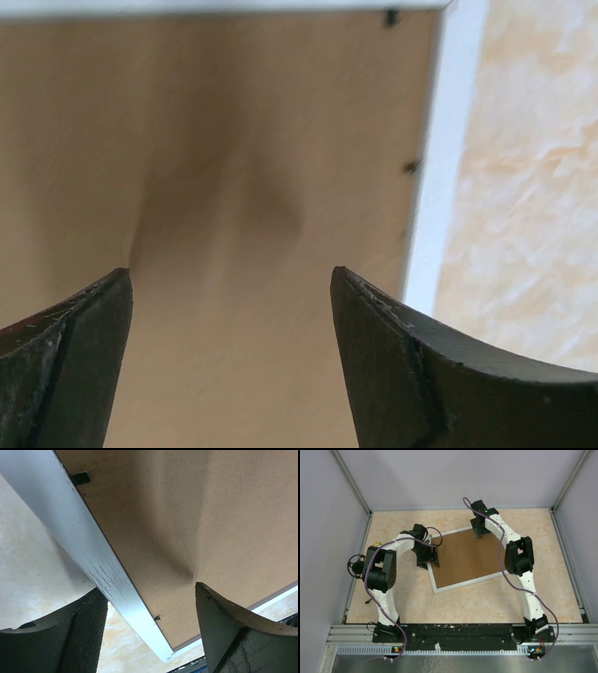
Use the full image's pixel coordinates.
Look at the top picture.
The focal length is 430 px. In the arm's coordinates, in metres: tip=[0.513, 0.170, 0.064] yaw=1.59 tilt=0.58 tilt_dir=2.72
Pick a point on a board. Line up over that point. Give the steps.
Board: pixel (21, 153)
Spot straight below the gripper: (209, 235)
Error right in the image ~ -0.066 m
Error up in the image ~ 0.039 m
Image right, in the arm's axes = (cos(yaw), sin(yaw)) = (cos(1.59), sin(1.59)) = (-0.019, 1.000)
Image up, in the arm's axes = (-sin(yaw), cos(yaw)) = (-1.000, -0.019)
Move = error right * image right + error up * image up = -0.066 * (-0.019, 1.000) + 0.039 * (-1.000, -0.019) = (-0.038, -0.067) m
New position = tip + move = (0.513, 0.170) + (-0.038, -0.067) = (0.475, 0.103) m
Distance to move = sqrt((-0.038)**2 + (-0.067)**2) = 0.077 m
Lined up before the move (within 0.02 m)? 0.077 >= 0.02, so no
